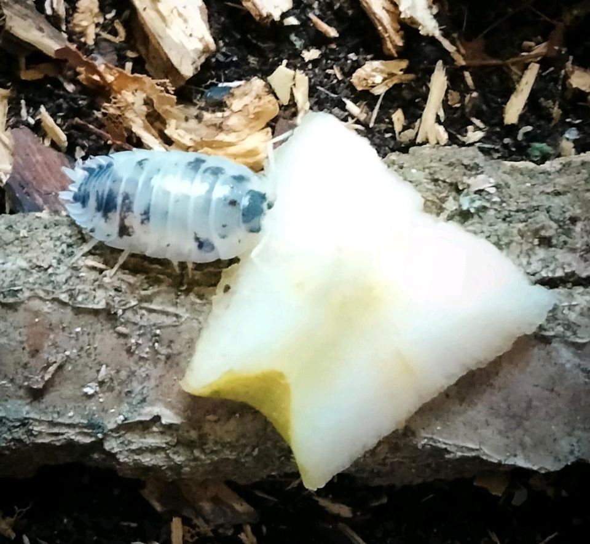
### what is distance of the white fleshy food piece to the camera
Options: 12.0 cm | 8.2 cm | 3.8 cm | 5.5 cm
8.2 cm

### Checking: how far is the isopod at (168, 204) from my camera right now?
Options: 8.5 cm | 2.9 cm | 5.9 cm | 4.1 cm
8.5 cm

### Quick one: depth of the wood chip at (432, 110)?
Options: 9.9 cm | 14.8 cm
9.9 cm

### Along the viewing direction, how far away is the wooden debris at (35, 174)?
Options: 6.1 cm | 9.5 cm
9.5 cm

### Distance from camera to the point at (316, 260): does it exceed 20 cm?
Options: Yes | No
No

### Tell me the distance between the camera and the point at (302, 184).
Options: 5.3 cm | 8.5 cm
8.5 cm

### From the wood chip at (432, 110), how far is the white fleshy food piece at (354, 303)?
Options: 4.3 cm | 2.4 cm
2.4 cm

